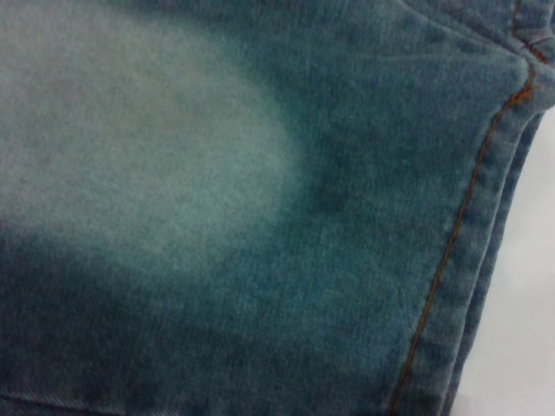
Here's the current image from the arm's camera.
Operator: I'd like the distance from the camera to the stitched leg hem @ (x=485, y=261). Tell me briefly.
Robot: 20.2 cm from the camera.
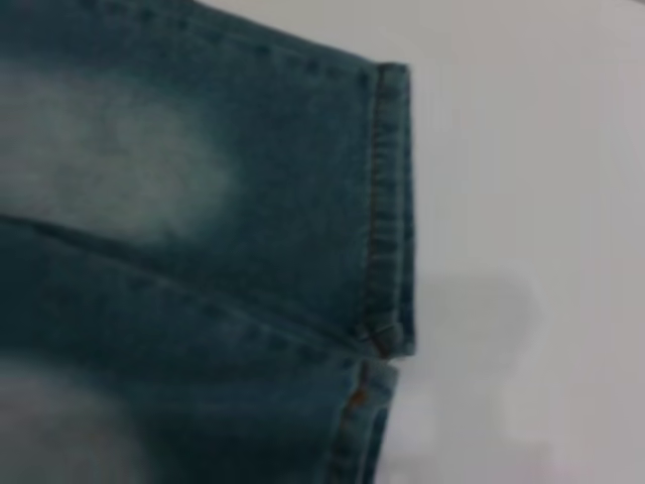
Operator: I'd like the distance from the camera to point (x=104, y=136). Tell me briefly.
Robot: 28.8 cm from the camera.
